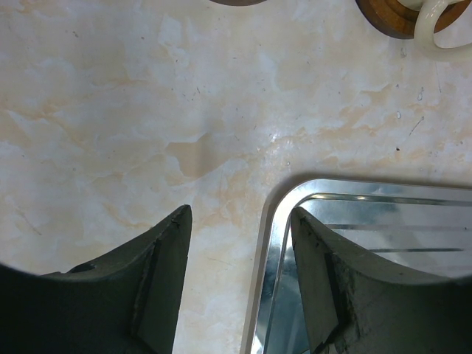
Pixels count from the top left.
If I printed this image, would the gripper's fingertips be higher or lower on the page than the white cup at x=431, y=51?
lower
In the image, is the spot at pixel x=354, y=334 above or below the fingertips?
below
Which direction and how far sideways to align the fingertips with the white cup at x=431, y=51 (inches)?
5.1 inches right
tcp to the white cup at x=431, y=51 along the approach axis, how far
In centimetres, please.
roughly 11.1 centimetres
